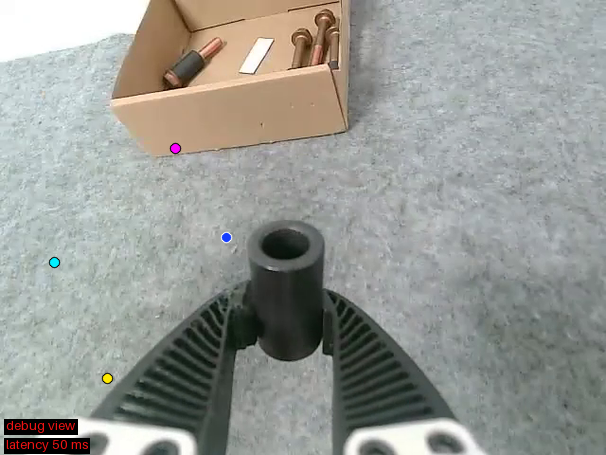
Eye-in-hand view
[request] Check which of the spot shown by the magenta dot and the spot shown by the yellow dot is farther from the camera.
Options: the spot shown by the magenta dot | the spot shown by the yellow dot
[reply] the spot shown by the magenta dot
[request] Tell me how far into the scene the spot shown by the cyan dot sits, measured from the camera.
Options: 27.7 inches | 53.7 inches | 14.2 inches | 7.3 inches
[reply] 14.2 inches
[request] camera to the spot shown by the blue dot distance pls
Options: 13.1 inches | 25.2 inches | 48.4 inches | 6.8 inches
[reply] 13.1 inches
